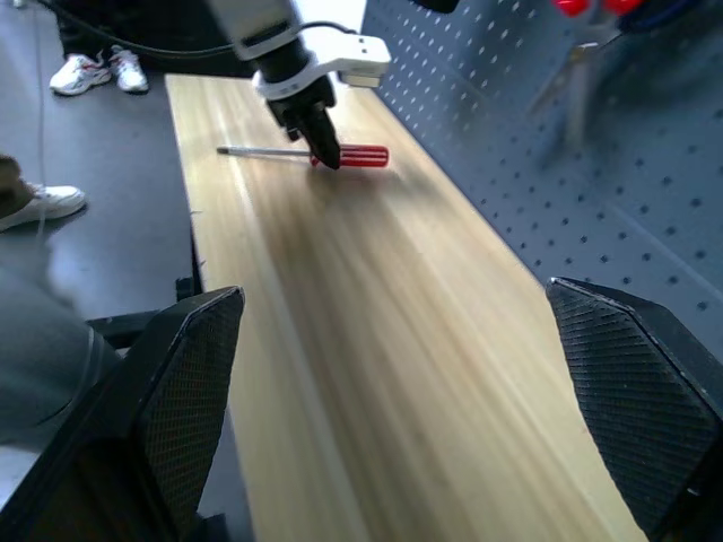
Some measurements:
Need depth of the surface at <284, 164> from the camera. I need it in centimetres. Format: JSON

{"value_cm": 47.4}

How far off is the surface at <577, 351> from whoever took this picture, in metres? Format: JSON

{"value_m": 0.092}

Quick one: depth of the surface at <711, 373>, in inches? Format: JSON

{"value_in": 2.5}

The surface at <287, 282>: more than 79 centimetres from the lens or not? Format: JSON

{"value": false}

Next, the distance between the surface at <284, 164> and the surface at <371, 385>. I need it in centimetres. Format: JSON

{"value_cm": 27.5}

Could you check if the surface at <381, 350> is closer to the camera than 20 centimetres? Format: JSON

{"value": false}

